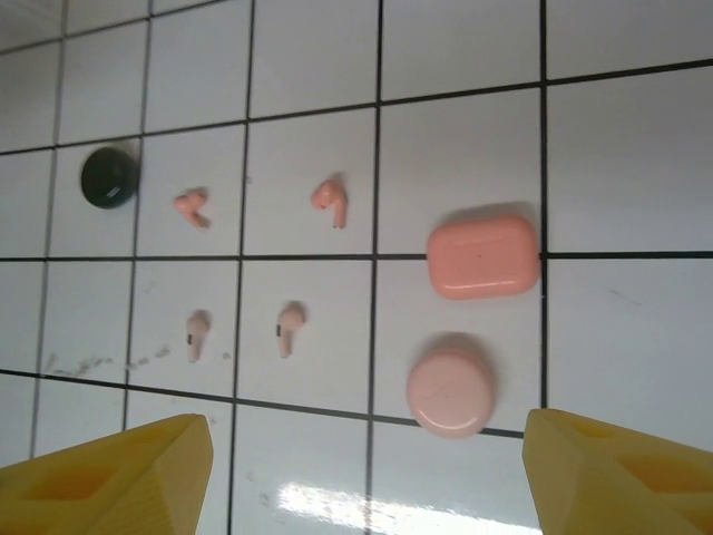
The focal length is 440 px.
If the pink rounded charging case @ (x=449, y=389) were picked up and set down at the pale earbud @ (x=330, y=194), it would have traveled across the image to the left.
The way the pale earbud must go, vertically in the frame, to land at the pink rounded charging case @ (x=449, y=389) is down.
